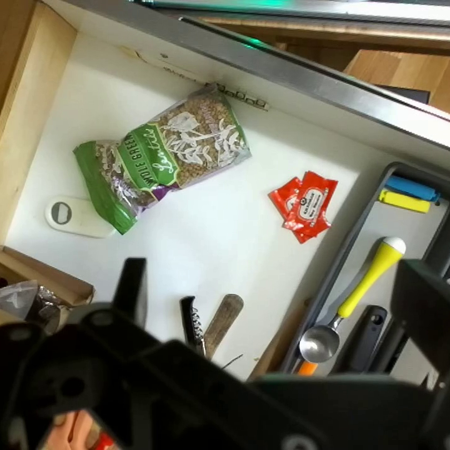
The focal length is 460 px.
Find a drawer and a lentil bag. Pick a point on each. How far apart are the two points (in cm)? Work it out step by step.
Drawer: at (115, 60), depth: about 59.8 cm
Lentil bag: at (187, 144), depth: about 54.8 cm
Difference across the image: about 15.1 cm
Depth difference = 59.8 - 54.8 = 5.0 cm
Distance = sqrt(difference across the image^2 + depth difference^2) = sqrt(15.1^2 + 5.0^2) = 15.9 cm
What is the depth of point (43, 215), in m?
0.64
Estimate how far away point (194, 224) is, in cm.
61.1
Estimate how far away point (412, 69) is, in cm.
123.8
